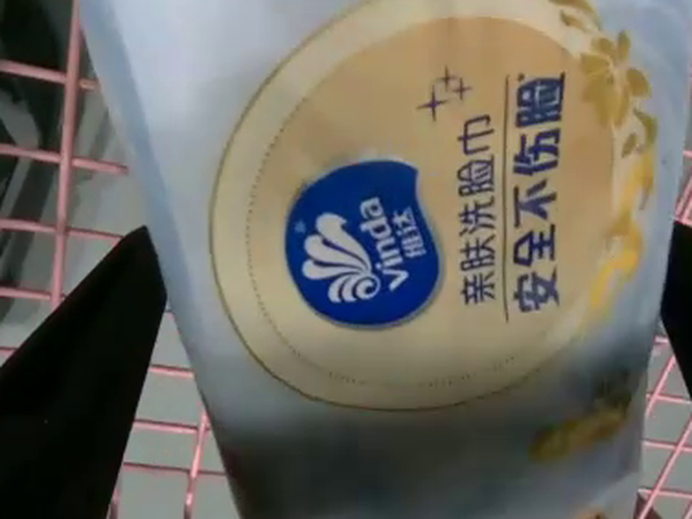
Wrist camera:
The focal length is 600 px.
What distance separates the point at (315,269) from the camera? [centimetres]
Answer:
Roughly 7.7 cm.
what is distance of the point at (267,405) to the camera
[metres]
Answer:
Roughly 0.085 m.
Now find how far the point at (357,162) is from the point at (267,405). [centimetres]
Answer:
Roughly 3.7 cm.
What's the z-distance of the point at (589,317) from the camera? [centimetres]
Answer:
Roughly 8.4 cm.
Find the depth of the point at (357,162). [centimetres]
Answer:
Roughly 7.2 cm.
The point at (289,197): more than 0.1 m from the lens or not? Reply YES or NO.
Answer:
NO.
